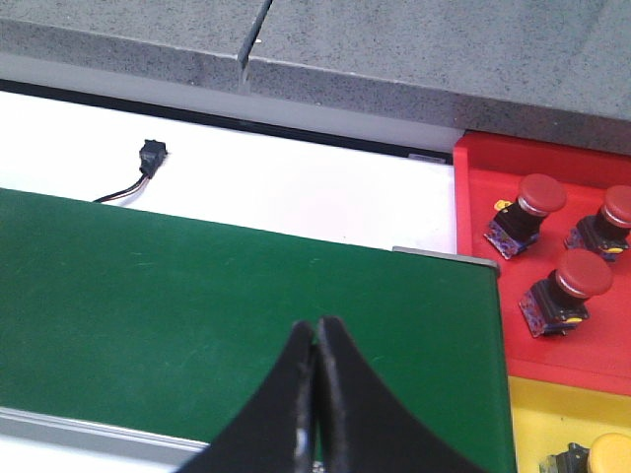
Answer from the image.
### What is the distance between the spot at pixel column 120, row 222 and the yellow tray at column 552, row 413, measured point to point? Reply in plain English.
It comes to 13.4 inches.

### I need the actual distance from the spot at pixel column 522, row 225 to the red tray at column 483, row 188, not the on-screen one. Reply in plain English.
Roughly 3.6 inches in a straight line.

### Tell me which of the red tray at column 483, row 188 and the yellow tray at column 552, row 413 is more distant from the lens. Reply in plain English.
The red tray is farther.

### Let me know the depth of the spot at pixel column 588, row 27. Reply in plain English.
It's roughly 20.7 inches from the lens.

